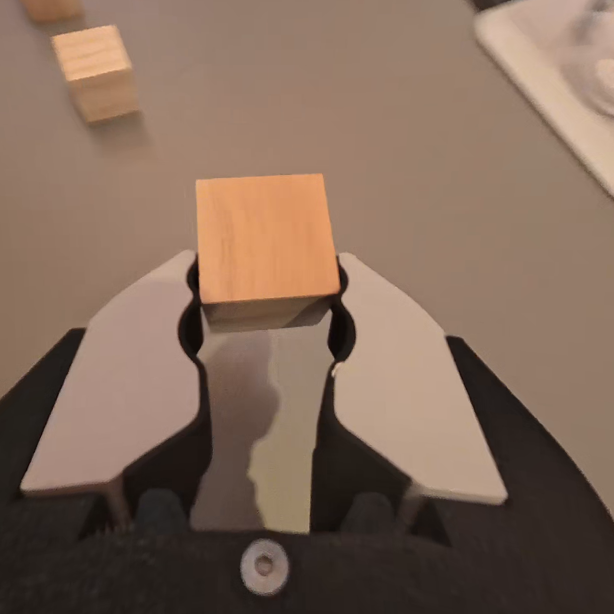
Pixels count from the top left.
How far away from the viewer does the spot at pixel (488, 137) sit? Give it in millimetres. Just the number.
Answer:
340
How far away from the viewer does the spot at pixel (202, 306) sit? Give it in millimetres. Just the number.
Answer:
107
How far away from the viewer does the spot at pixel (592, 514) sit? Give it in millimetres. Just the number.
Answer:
66
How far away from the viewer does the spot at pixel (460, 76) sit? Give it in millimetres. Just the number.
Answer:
352
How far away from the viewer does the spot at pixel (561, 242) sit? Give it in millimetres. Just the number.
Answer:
325
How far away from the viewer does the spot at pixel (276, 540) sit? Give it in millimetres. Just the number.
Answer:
53
